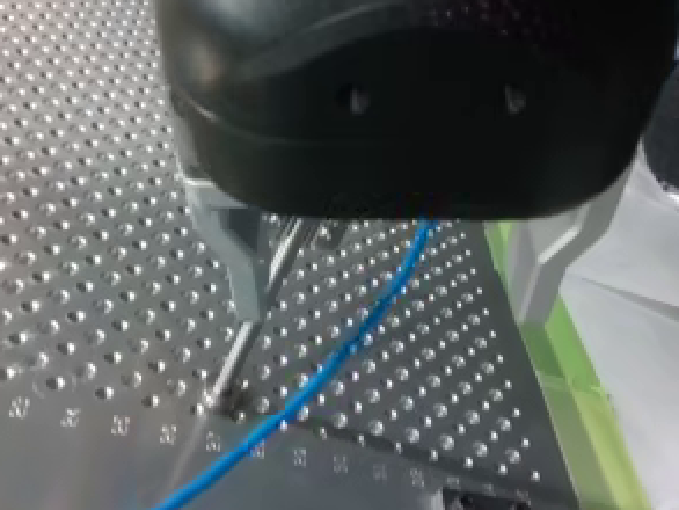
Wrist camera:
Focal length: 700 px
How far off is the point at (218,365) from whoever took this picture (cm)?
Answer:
34.1 cm from the camera.
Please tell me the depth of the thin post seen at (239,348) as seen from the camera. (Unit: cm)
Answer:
Close to 30.1 cm.
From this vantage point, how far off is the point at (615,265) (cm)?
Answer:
58.8 cm.
